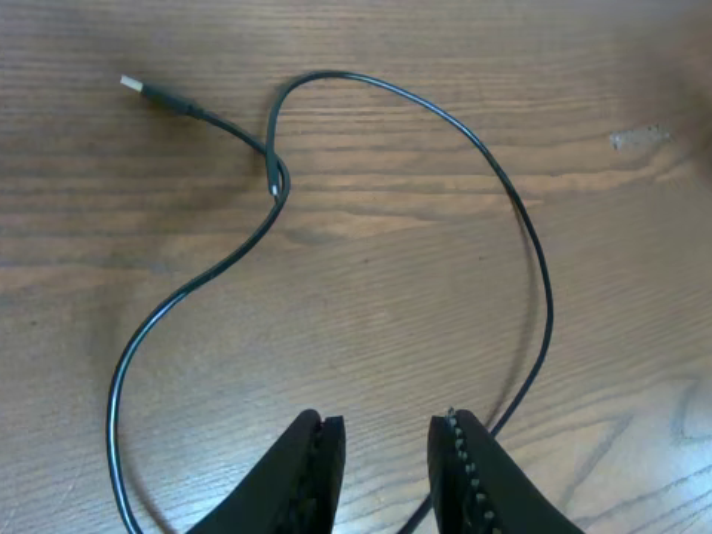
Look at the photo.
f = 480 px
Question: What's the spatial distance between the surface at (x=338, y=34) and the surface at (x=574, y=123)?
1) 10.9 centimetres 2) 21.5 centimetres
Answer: 2

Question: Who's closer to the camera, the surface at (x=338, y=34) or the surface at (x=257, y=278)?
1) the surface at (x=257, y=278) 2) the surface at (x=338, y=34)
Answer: 1

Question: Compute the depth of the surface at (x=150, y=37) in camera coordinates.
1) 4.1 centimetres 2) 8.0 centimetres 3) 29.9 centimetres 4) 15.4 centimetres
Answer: 3

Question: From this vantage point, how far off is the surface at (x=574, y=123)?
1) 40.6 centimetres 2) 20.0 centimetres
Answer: 1

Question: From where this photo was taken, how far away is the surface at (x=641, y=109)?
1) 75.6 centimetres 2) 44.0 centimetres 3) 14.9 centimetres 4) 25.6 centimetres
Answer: 2

